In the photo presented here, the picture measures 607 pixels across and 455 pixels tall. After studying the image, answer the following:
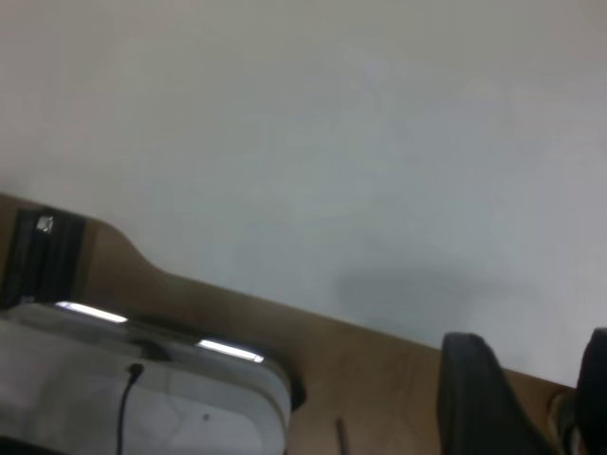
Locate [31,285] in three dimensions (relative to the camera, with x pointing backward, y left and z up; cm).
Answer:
(-44.9, 20.5, -4.1)

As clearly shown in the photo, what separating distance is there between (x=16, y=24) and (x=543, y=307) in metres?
0.455

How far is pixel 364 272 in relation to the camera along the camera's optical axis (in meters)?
0.434

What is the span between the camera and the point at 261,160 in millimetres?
440

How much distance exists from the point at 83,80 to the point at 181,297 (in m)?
0.184

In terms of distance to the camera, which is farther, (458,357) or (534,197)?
(534,197)

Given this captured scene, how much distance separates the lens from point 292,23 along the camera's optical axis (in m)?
0.444

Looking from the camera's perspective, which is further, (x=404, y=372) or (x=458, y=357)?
(x=404, y=372)

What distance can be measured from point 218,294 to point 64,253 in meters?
0.123

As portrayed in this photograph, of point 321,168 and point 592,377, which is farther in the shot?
point 321,168

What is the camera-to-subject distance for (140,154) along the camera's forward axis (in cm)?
44.4

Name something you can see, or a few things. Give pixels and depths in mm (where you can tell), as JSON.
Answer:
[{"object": "white case", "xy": [142, 389]}, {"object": "wooden floor", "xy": [313, 360], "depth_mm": 443}]

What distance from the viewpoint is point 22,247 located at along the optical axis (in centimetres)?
44.7

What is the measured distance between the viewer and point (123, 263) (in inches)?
17.36

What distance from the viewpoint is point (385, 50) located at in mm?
441

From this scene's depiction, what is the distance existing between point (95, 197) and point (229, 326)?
0.143m

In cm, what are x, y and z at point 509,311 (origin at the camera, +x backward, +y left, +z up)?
(-42.9, -15.6, -5.8)

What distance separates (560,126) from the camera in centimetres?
43.4
